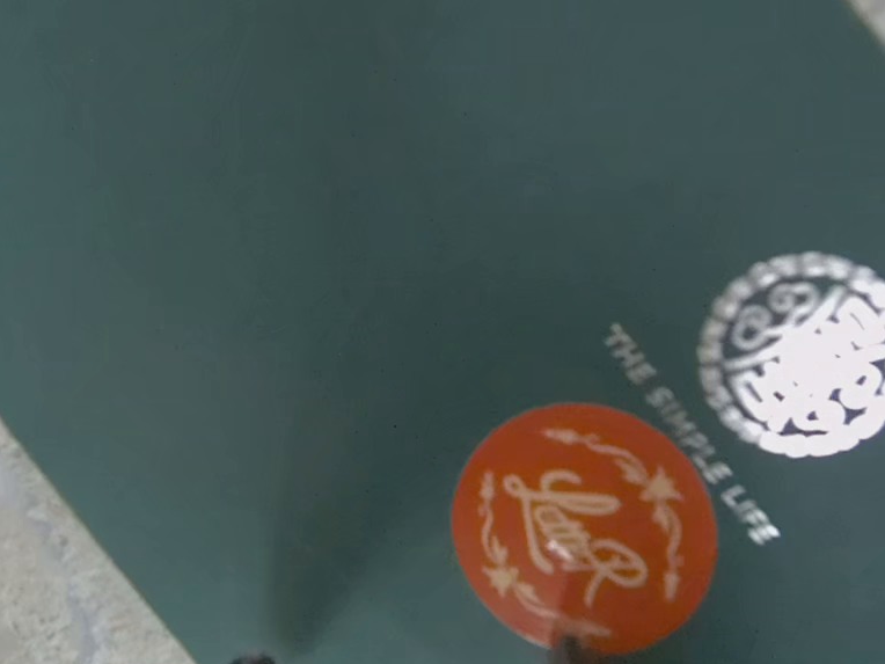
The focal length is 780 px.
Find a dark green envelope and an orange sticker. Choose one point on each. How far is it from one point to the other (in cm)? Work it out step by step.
Dark green envelope: at (322, 66), depth ≈ 9.6 cm
Orange sticker: at (585, 530), depth ≈ 9.6 cm
Difference in the image plane ≈ 6.2 cm
Depth difference = 9.6 - 9.6 = 0.0 cm
Total distance = √(difference in the image plane² + depth difference²) = √(6.2² + 0.0²) = 6.2 cm
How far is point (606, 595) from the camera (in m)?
0.10
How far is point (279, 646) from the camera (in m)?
0.11
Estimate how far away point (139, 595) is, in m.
0.11
